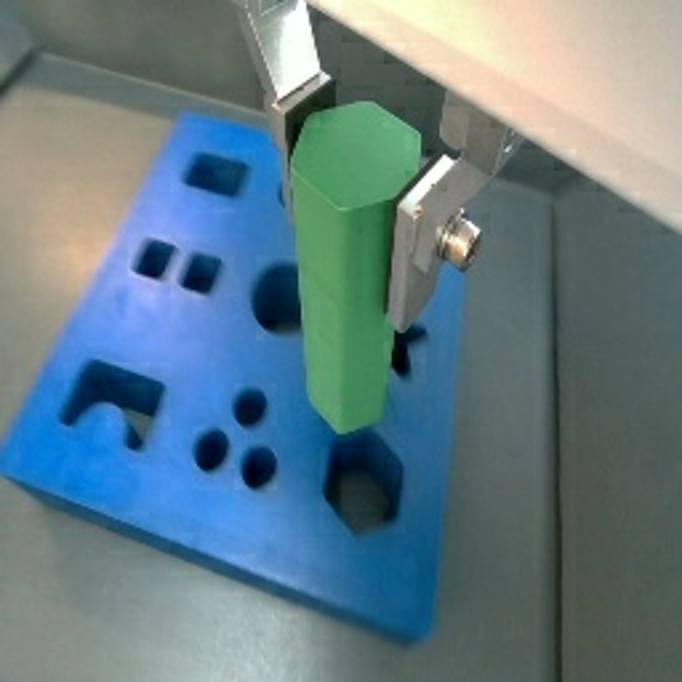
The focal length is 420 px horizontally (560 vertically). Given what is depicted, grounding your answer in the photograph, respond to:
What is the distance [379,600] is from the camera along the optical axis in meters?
0.194

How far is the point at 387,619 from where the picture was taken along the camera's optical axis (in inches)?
7.52

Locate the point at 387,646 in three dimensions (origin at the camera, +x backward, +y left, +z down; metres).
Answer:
(-0.230, -0.030, 0.128)

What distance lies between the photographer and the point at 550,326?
0.322 meters

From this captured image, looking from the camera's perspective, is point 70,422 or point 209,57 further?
point 209,57

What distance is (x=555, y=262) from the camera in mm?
342

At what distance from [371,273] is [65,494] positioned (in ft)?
0.601

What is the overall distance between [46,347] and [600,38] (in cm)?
34.3

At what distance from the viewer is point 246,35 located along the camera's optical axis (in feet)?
0.393

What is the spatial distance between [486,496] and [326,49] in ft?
1.027

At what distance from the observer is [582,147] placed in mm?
66

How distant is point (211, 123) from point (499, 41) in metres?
0.300

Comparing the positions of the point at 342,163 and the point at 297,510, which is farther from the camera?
the point at 297,510

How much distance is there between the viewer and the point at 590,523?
9.57 inches

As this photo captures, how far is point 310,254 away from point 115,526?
0.176 m

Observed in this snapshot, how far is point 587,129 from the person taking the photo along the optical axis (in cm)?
6.5

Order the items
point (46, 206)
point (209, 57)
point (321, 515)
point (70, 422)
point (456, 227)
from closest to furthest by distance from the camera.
point (456, 227), point (321, 515), point (70, 422), point (46, 206), point (209, 57)

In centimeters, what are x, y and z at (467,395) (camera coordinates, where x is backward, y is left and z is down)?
(-29.5, -9.5, 2.9)

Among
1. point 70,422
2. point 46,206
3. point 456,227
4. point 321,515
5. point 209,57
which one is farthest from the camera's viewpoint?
point 209,57

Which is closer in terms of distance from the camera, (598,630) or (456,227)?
(456,227)

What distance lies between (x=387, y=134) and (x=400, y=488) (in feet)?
0.469

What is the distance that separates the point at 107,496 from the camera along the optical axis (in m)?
0.207

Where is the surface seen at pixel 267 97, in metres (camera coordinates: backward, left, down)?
(-0.126, 0.020, -0.056)
